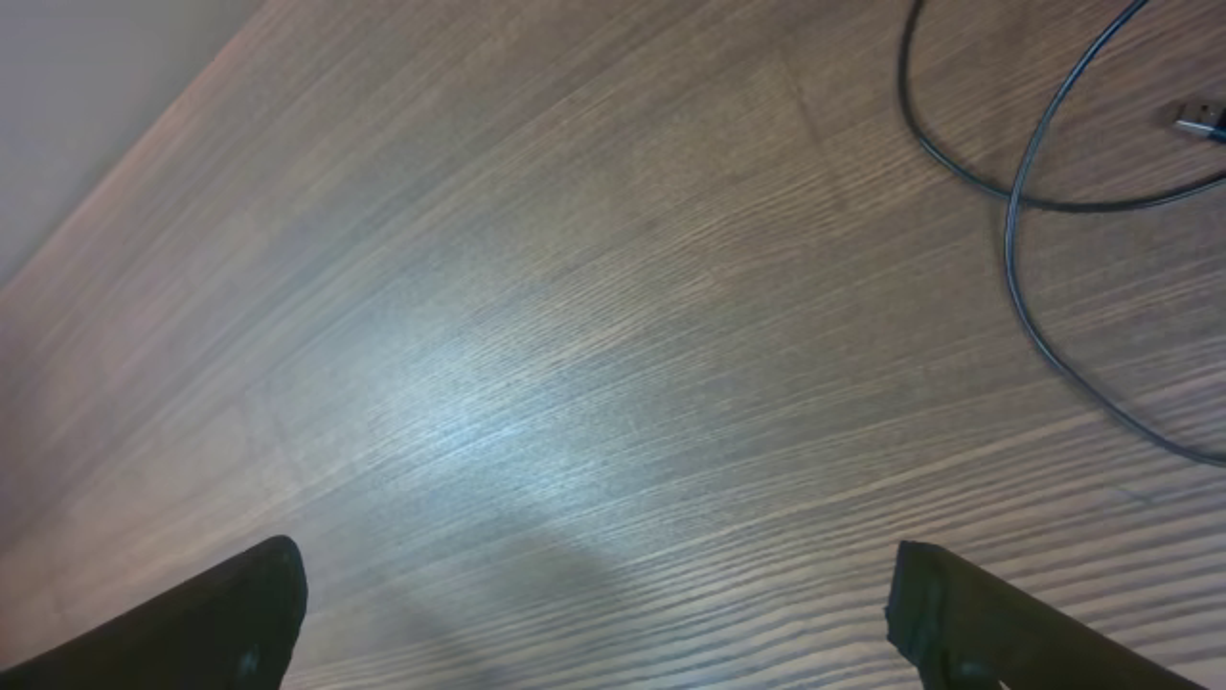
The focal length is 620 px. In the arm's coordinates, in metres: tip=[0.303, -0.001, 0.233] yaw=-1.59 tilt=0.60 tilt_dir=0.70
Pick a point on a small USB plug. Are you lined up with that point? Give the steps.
Small USB plug: pixel (1202, 115)
Going straight down, the gripper lands at: (806, 417)
Offset right in the image ≈ 0.157 m
Offset up in the image ≈ 0.131 m
Image right, in the arm's axes = (cos(yaw), sin(yaw)) = (cos(-1.59), sin(-1.59)) = (-0.019, -1.000)
Image up, in the arm's axes = (-sin(yaw), cos(yaw)) = (1.000, -0.019)
Move = offset right × image right + offset up × image up = 0.157 × (-0.019, -1.000) + 0.131 × (1.000, -0.019) = (0.128, -0.159) m
Target = tip + move = (0.303, -0.001) + (0.128, -0.159) = (0.431, -0.160) m
Distance to move = √(0.128² + (-0.159)²) = 0.204 m
Lined up (within 0.02 m)? 0.204 ≥ 0.02, so no
